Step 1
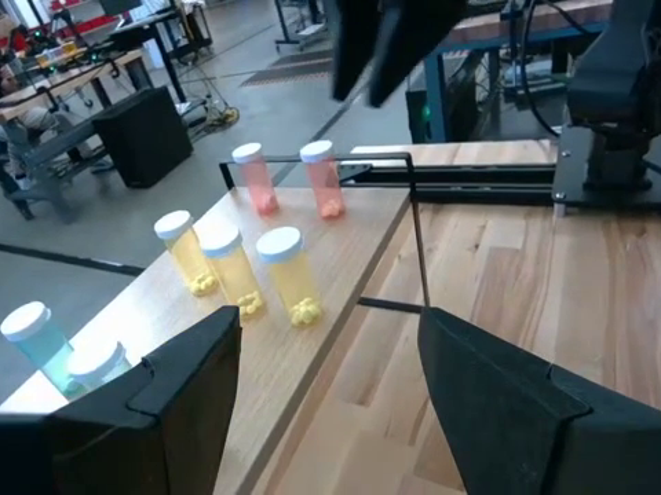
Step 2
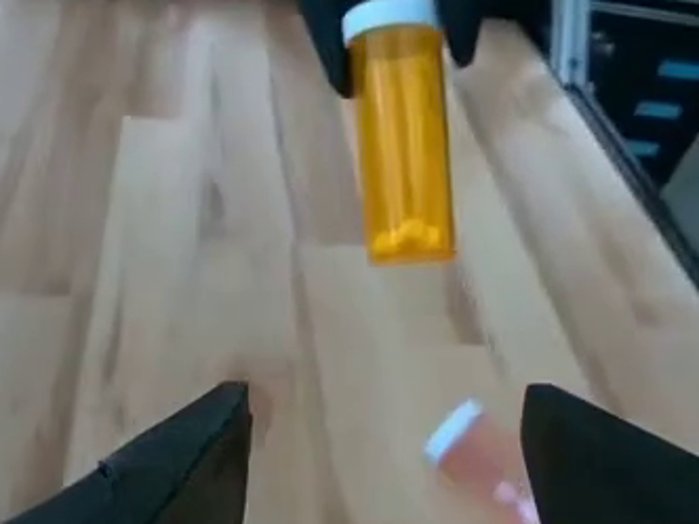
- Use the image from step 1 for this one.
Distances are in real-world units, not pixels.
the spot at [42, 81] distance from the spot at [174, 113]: 0.90 metres
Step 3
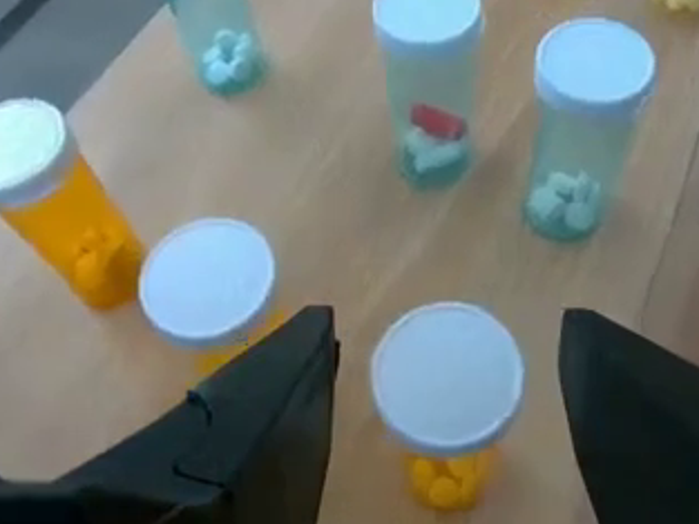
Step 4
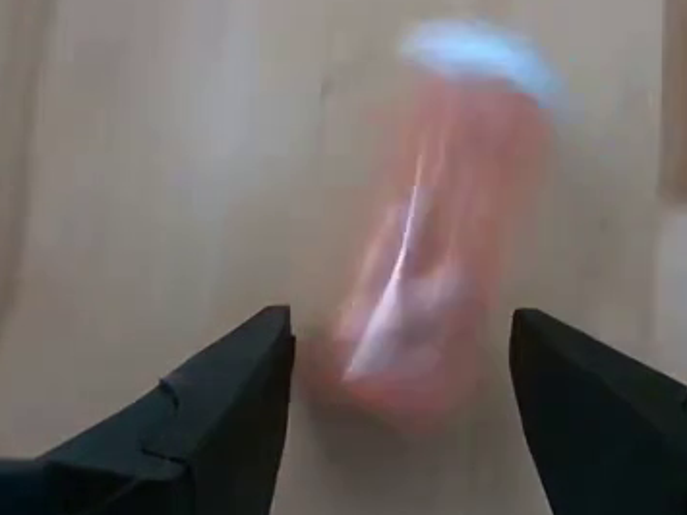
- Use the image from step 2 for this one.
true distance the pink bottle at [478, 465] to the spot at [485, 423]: 0.02 metres
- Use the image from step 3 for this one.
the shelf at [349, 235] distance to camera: 0.21 metres
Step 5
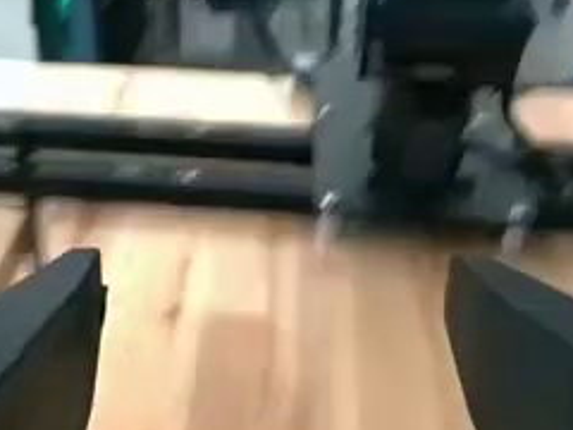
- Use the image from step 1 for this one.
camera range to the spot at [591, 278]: 0.45 metres
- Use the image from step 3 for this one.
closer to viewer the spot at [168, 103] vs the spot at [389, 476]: the spot at [389, 476]
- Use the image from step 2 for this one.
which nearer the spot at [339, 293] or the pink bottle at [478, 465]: the pink bottle at [478, 465]
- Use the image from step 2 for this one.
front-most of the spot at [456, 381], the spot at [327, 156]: the spot at [456, 381]
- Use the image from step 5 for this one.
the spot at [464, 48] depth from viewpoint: 0.42 metres
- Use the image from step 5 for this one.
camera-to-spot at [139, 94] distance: 0.57 metres
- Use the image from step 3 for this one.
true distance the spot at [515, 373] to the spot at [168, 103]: 0.17 metres
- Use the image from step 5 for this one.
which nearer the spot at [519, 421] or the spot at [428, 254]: the spot at [519, 421]
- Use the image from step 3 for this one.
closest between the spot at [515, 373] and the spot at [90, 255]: the spot at [515, 373]
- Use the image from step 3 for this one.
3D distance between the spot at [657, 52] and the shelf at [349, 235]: 0.12 metres
